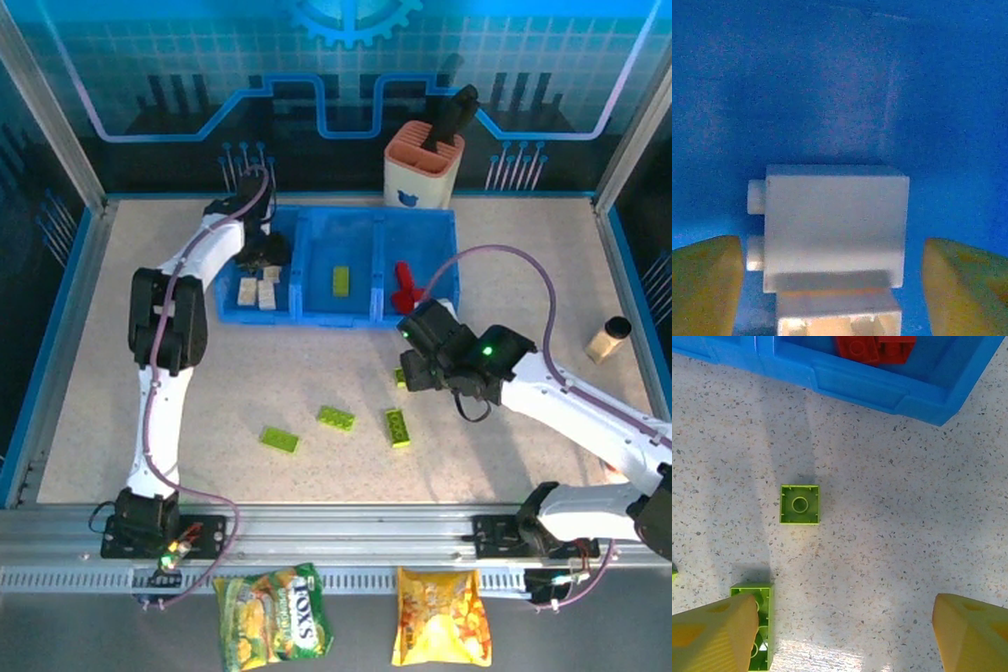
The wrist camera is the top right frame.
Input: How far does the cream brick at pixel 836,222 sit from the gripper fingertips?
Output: About 0.9 cm
